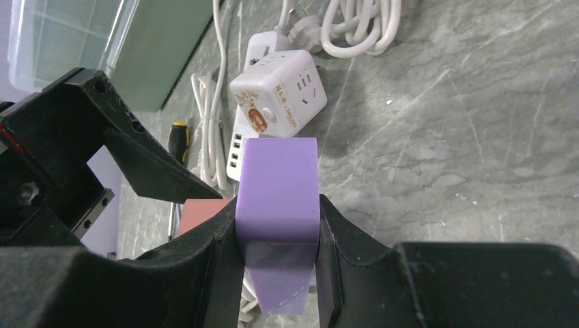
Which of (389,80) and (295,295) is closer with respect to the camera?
(295,295)

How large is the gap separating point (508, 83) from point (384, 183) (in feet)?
0.338

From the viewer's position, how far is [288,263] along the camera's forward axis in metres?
0.125

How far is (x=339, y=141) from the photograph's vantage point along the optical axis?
0.266 meters

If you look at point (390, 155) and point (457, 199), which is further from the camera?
point (390, 155)

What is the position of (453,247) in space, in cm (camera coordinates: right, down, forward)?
(1.8, 0.9, 3.3)

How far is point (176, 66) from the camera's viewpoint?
0.494 metres

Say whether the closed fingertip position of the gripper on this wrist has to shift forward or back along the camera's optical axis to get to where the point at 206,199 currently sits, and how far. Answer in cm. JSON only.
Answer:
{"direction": "forward", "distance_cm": 2.6}

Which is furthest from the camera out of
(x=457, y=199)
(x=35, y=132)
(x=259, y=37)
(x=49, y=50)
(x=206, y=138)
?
(x=49, y=50)

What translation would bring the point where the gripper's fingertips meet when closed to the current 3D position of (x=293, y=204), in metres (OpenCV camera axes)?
(0.005, -0.003, -0.040)

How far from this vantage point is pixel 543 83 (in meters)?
0.167

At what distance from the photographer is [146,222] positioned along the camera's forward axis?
0.591 m

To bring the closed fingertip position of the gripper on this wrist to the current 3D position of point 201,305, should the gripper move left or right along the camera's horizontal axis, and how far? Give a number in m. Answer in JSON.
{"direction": "left", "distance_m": 0.018}

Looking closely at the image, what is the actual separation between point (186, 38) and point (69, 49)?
15.6 centimetres

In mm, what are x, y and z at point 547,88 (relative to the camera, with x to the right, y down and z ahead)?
(142, -42, 165)

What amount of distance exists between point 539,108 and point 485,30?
6.1 centimetres

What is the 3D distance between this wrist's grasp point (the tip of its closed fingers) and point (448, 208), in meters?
0.119

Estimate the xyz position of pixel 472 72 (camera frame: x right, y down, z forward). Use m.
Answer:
(0.117, -0.059, 0.193)

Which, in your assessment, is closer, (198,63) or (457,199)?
(457,199)

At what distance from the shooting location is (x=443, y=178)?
0.660 feet

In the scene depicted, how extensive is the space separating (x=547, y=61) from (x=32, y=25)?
52.6 cm

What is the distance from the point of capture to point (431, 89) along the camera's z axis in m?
0.212

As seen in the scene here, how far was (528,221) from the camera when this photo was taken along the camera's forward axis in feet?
0.549

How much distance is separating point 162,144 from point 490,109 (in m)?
0.526

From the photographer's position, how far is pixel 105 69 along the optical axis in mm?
439

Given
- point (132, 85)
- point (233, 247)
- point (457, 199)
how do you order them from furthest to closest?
point (132, 85) > point (457, 199) > point (233, 247)

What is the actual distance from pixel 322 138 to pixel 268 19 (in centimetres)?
17.4
